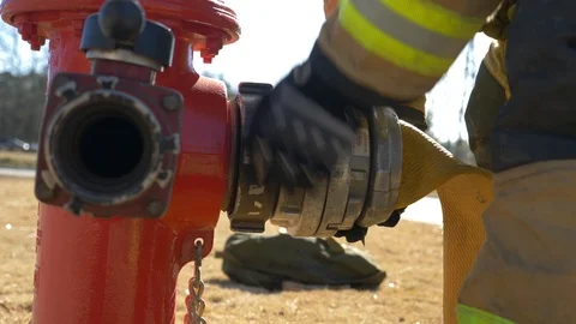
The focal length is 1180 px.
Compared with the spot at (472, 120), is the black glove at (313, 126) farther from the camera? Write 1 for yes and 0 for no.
0

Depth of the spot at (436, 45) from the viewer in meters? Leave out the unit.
1.40

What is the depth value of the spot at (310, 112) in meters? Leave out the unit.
1.40

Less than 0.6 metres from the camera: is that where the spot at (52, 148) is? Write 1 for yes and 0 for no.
0

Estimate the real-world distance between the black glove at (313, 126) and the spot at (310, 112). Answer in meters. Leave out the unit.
0.02

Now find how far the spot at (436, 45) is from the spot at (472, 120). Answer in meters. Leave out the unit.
0.39

